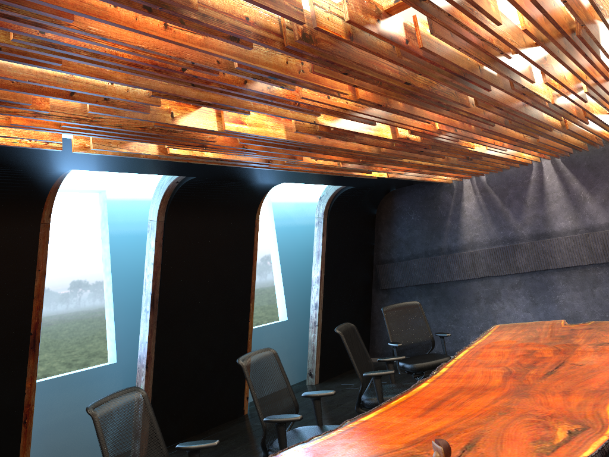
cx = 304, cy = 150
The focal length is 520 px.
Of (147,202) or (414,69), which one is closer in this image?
(414,69)

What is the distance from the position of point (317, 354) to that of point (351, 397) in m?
1.36

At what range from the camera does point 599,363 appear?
12.5 ft

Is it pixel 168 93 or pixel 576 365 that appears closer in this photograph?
pixel 168 93

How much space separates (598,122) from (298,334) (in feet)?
19.7

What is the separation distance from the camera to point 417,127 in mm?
4787

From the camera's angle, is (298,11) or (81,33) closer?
(81,33)

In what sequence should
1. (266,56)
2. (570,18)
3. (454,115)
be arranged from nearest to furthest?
1. (266,56)
2. (570,18)
3. (454,115)

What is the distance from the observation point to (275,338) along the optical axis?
8.83 metres

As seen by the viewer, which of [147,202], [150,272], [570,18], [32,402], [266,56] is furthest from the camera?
[147,202]

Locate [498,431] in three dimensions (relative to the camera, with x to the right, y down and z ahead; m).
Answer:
(1.02, 1.48, 2.75)

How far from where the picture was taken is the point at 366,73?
3.25m

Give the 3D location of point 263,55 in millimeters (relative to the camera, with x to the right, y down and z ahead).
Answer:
(-230, -533, 2941)

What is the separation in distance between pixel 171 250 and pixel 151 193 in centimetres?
158

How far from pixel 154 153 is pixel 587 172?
650 centimetres

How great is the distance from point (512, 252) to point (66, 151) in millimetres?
6870

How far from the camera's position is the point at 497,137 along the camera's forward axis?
588cm

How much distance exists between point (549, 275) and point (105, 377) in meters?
6.48

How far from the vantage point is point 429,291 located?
922cm

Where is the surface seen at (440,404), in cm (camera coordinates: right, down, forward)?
(89, 166, 341)

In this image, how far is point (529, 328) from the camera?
5857mm

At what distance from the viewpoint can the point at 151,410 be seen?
3.46m

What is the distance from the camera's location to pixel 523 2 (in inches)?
107
